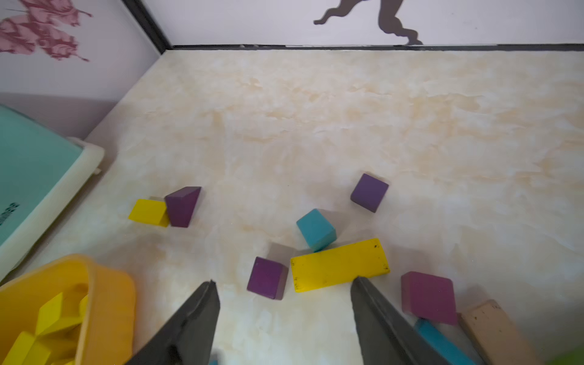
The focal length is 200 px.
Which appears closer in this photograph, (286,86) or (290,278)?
(290,278)

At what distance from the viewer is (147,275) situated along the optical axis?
256 mm

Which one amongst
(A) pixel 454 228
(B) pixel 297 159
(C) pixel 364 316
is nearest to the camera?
(C) pixel 364 316

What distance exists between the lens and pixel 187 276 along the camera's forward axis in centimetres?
24.3

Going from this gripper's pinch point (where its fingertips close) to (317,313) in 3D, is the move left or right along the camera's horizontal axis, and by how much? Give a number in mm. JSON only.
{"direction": "right", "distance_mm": 31}

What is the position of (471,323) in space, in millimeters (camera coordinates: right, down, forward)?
(144, 106, 157)

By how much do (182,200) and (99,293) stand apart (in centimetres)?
11.2

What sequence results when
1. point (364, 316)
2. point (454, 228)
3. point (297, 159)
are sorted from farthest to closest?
point (297, 159) > point (454, 228) > point (364, 316)

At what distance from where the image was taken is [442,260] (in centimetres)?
19.2

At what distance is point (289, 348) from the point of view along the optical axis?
0.618 ft

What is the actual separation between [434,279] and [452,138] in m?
0.168

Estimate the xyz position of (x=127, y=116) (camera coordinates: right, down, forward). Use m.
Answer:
(-0.343, -0.121, 0.447)

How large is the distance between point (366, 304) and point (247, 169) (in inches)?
9.55

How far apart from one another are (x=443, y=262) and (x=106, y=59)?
73.9 centimetres

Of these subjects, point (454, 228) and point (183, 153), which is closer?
point (454, 228)

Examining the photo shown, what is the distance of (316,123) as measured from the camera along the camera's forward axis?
0.309m

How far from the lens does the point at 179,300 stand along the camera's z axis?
0.232 meters

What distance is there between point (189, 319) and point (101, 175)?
42.7 centimetres

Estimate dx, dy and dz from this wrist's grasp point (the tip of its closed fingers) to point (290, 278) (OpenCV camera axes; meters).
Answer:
(0.006, 0.051, 0.121)

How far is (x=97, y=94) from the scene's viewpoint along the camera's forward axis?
1.620 feet

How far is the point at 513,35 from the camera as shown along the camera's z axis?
12.08 inches

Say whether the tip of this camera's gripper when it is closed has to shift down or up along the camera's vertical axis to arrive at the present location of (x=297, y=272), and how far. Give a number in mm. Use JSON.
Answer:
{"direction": "down", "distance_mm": 39}

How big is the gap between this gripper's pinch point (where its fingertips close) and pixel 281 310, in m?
0.133

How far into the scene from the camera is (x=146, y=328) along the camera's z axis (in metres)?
0.226

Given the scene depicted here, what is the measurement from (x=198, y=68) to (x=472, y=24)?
0.514 metres

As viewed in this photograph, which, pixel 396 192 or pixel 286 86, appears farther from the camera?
pixel 286 86

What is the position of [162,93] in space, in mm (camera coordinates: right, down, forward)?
(-271, -171, 456)
